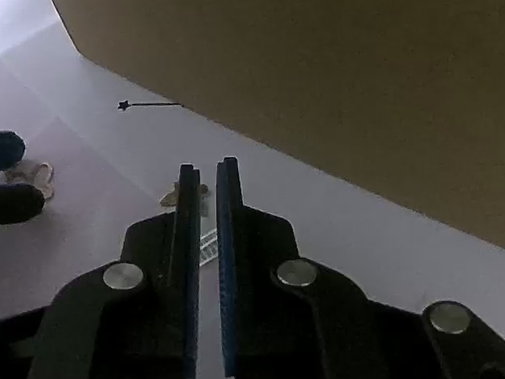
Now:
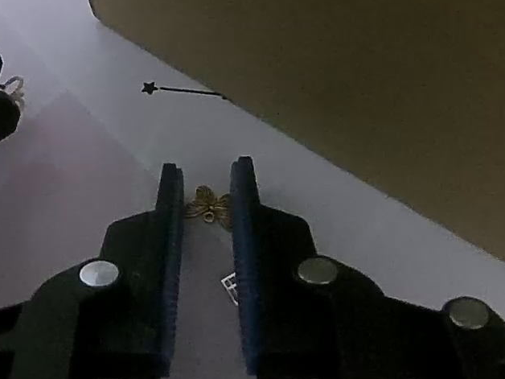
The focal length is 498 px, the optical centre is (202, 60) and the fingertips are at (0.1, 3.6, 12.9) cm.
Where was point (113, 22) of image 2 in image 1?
[94, 55]
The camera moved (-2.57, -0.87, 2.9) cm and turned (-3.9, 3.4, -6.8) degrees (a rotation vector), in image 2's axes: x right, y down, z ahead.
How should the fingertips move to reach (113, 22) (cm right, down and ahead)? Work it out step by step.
Same point in image 1: (94, 55)
Lens distortion: small
Without the rotation = (94, 55) rotated by (3.9, -3.4, 6.8) degrees = (66, 6)
Shift in x = 66 − 113 = -47 px
Pixels from centre = 66 − 202 = -136 px
Depth = (focal length × move right − pixels from centre × move ahead) / shift = (498 × (-2.57) − (-136) × 2.9) / (-47) = (-1279.86 − (-394.4)) / (-47) = -885.46 / (-47) = 18.8 cm
Right of the camera = (x − centre x) × depth / focal length = (113 − 202) × 18.8 / 498 = -3.4 cm
Down from the camera = (y − centre y) × depth / focal length = (22 − 60) × 18.8 / 498 = -1.4 cm
From the fingertips = (right, down, depth) − fingertips = (-3.4, -1.4, 18.8) − (0.1, 3.6, 12.9) = (-3.5, -5.0, 5.9) cm
If I closed now, would that point be between the fingertips? no
